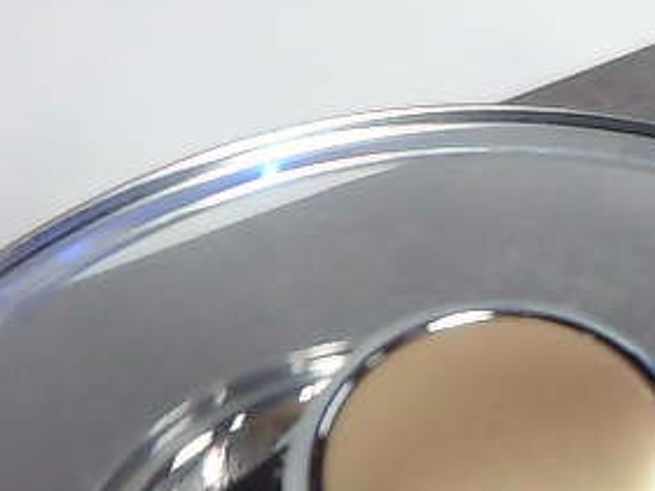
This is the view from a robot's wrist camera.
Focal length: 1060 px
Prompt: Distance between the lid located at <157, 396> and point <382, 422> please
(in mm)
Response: 105 mm

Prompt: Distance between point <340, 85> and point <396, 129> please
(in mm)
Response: 733 mm

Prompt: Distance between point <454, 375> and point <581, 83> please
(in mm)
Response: 972 mm

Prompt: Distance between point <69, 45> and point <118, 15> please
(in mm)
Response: 41 mm

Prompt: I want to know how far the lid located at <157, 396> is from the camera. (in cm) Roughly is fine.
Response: 20 cm

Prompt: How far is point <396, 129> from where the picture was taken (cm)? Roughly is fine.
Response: 20 cm

